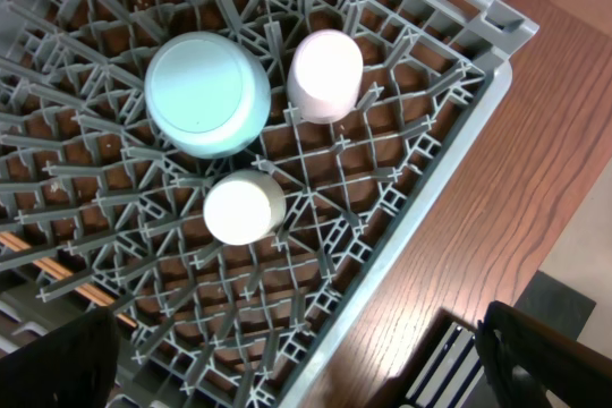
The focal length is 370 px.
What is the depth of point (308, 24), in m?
0.395
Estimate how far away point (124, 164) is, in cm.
41.1
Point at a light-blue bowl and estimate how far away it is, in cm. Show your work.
Location: (206, 79)
Edges: (161, 47), (253, 139)
Span in pixels = √((253 - 161)² + (139 - 47)²) = 130 px
True span ≈ 11.2 cm
Depth = focal length × true span / span in pixels = 370 × 11.2 / 130 = 31.9 cm
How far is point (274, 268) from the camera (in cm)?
41.1
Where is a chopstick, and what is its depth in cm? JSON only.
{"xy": [58, 271], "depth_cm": 41.3}
